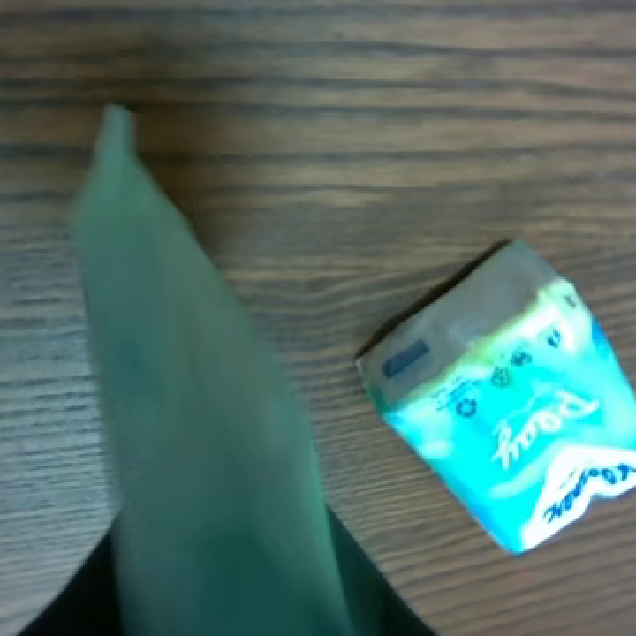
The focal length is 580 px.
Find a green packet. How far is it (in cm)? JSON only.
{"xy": [493, 378], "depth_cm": 13.3}
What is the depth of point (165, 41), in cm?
11.0
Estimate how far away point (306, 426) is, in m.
0.16
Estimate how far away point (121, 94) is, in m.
0.11
